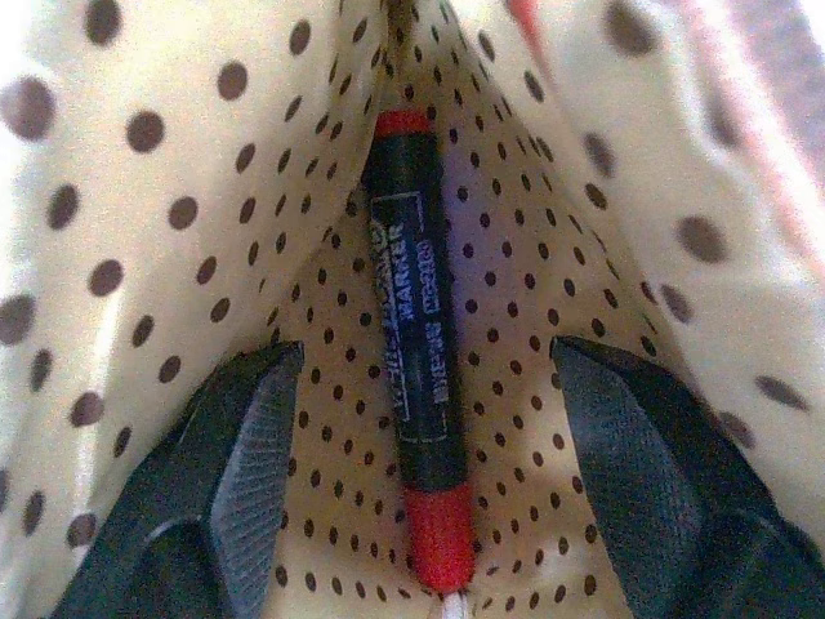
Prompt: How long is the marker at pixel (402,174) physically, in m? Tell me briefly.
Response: The span of the marker at pixel (402,174) along its longest direction is 0.124 m.

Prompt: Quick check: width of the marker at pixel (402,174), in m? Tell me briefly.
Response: The width of the marker at pixel (402,174) is 0.018 m.

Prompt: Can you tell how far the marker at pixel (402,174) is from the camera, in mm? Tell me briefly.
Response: The camera sees the marker at pixel (402,174) at a depth of 122 mm.

